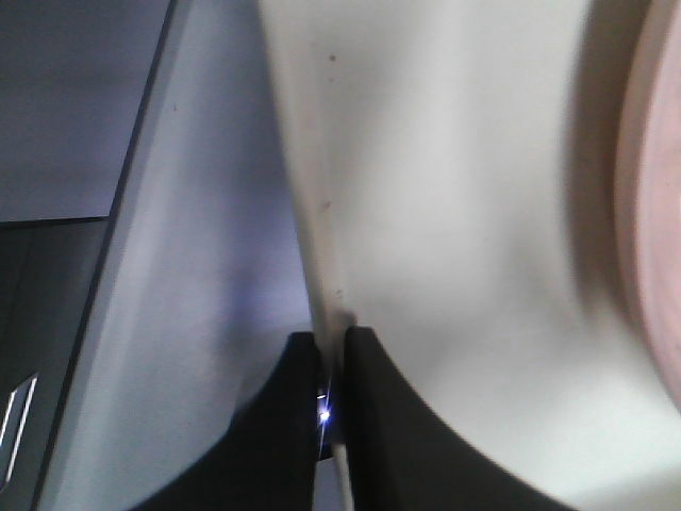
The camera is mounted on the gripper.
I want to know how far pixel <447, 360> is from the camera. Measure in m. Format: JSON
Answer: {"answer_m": 0.136}
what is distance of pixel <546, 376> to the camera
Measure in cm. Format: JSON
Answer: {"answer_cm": 14.1}
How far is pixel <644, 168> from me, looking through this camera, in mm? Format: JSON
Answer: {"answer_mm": 111}
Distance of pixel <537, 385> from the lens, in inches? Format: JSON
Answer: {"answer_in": 5.6}
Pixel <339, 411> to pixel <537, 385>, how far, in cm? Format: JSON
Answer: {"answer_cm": 6.0}
